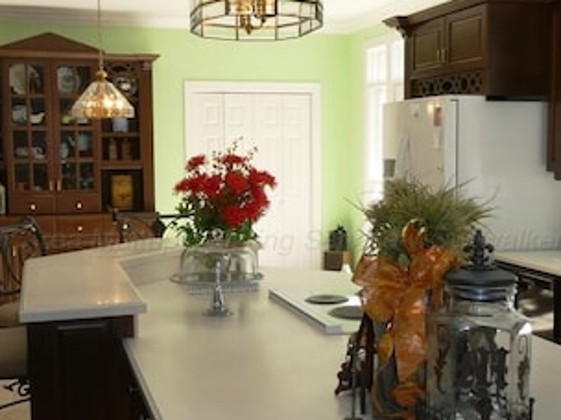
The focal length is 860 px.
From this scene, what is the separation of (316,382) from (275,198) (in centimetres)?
651

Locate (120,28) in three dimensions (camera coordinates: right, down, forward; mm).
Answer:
(-1488, -1695, 8144)

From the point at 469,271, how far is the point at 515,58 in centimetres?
368

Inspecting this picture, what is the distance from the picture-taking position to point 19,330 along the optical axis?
3.27 metres

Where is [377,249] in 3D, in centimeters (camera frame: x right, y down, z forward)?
(20, 8, 172)

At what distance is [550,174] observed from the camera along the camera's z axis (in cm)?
500

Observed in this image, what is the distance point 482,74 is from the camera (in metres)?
4.93

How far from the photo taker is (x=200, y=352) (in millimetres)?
2434

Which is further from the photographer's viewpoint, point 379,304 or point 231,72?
point 231,72

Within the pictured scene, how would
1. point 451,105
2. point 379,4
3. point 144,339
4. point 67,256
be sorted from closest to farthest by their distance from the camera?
point 144,339 → point 67,256 → point 451,105 → point 379,4

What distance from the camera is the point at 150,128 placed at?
7.89 metres

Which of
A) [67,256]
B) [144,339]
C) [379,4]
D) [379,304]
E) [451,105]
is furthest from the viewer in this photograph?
[379,4]

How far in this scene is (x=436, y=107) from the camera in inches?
198

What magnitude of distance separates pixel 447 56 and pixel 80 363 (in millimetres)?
3475

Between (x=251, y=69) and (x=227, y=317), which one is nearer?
(x=227, y=317)

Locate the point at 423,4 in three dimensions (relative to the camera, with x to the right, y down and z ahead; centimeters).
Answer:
(117, -168, 707)

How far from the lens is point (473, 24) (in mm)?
4986

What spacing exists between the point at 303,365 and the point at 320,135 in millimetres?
6492

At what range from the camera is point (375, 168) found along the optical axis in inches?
319

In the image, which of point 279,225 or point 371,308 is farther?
point 279,225

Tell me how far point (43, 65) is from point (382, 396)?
658 centimetres

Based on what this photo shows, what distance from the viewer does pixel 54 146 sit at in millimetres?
7730

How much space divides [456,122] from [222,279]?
214 centimetres
